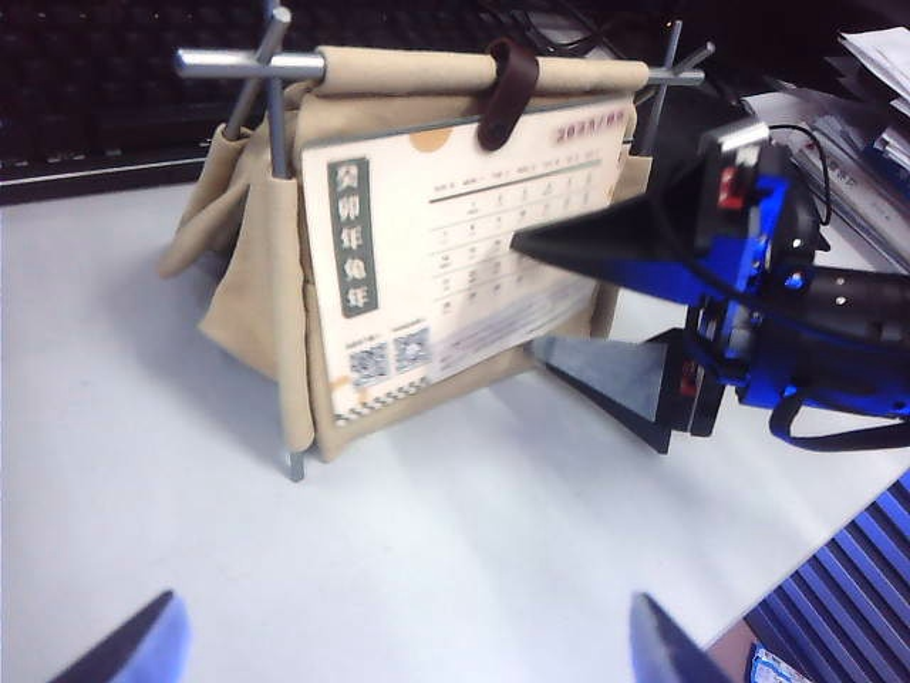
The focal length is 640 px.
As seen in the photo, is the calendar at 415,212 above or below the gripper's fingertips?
above
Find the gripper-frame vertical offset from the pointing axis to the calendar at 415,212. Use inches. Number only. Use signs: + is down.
-0.3
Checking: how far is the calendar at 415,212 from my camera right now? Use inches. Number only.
9.0
